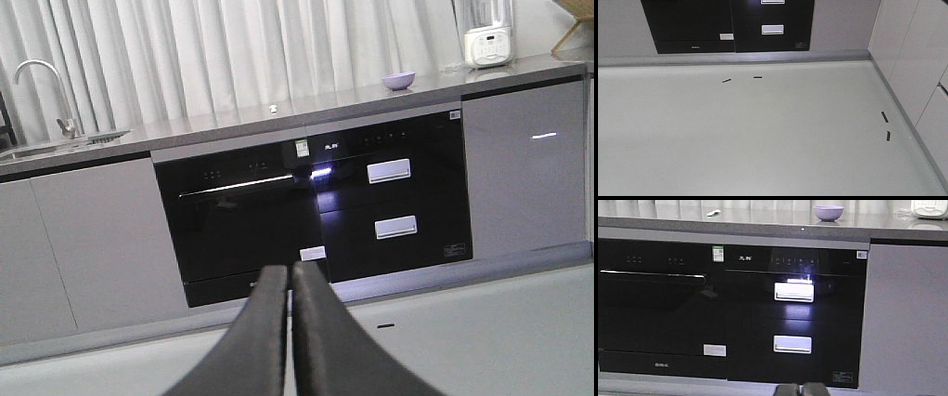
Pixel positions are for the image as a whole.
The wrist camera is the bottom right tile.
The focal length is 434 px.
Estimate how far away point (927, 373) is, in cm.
184.8
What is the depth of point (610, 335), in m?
1.92
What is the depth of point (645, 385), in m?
2.00
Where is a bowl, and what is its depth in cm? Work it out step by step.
Position in the image: (828, 211)
Edge pixels: (814, 213), (842, 213)
Apparent size = 842 - 814 = 28 px
Actual size ≈ 11.4 cm
Distance = focal length · actual size / apparent size = 434 · 11.4 / 28 = 176.7 cm
